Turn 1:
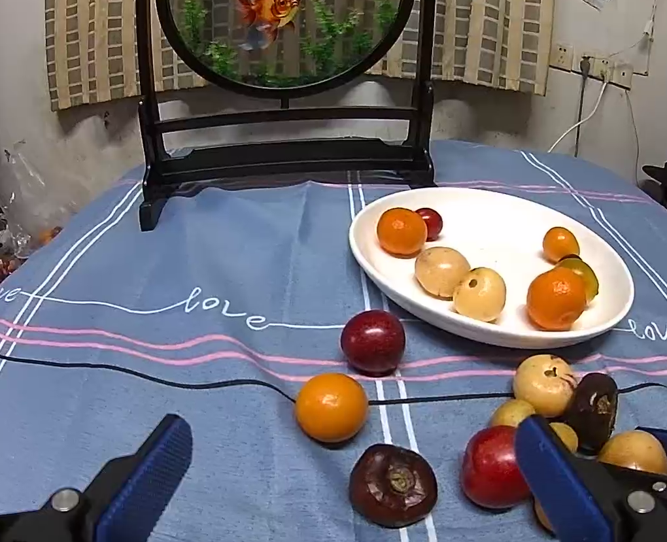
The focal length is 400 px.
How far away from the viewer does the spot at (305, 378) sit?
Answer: Estimated at 24.2 centimetres.
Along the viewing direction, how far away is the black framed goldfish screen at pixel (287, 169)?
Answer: Estimated at 49.6 centimetres.
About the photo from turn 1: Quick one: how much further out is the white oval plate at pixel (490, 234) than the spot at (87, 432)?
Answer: 20.2 centimetres farther.
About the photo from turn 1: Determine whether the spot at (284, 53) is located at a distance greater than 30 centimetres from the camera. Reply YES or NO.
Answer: YES
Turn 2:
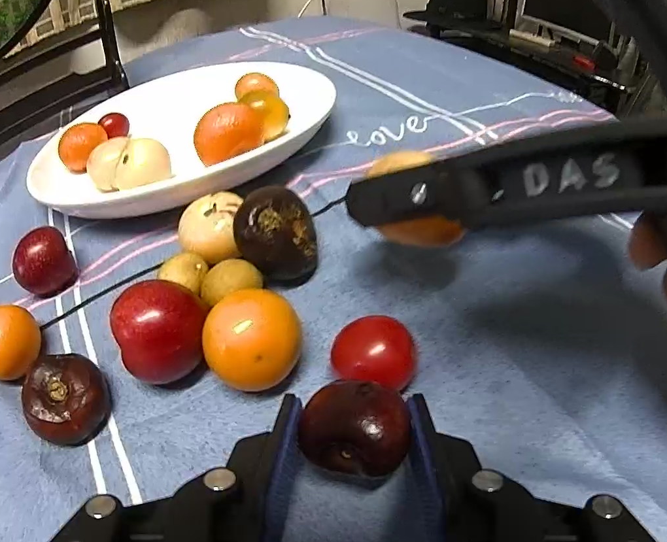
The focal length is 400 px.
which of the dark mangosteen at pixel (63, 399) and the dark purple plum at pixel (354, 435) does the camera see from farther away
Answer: The dark mangosteen, I'd say.
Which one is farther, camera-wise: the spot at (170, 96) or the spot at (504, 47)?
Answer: The spot at (504, 47) is more distant.
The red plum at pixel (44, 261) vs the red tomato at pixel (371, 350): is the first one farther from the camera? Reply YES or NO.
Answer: YES
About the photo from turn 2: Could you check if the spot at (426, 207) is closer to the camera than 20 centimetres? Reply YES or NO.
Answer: YES
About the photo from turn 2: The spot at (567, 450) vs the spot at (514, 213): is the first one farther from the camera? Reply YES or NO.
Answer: YES
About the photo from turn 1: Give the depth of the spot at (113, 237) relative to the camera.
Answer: I'd estimate 40.0 centimetres.
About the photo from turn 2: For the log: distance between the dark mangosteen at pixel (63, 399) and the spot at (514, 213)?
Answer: Just about 16.9 centimetres.
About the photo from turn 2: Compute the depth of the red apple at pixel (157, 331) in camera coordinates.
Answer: About 13.6 centimetres.
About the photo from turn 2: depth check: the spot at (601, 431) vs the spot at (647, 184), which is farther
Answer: The spot at (601, 431) is the more distant one.
